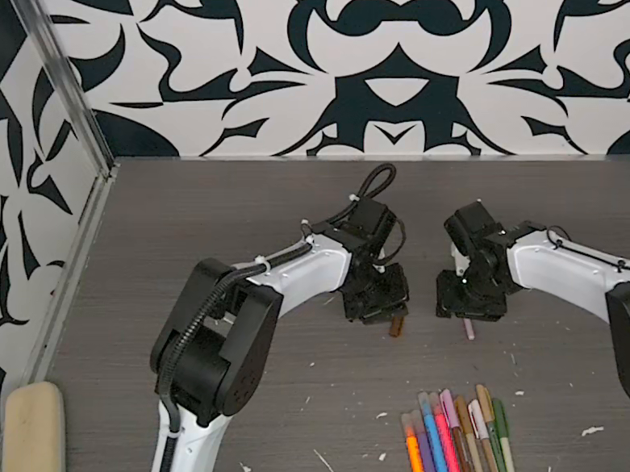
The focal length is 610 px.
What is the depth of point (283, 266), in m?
0.644
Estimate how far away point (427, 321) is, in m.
0.991
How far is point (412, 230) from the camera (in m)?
0.884
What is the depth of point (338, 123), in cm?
121.6
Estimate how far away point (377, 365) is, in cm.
95.4
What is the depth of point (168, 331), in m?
0.582
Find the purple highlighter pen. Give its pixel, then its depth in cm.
(430, 469), 84.0 cm
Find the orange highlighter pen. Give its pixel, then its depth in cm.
(417, 469), 84.1 cm
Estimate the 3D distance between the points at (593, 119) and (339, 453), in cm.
79.5
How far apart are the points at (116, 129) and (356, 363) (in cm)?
68.4
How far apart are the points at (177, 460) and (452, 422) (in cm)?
42.2
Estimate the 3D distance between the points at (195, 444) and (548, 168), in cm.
90.4
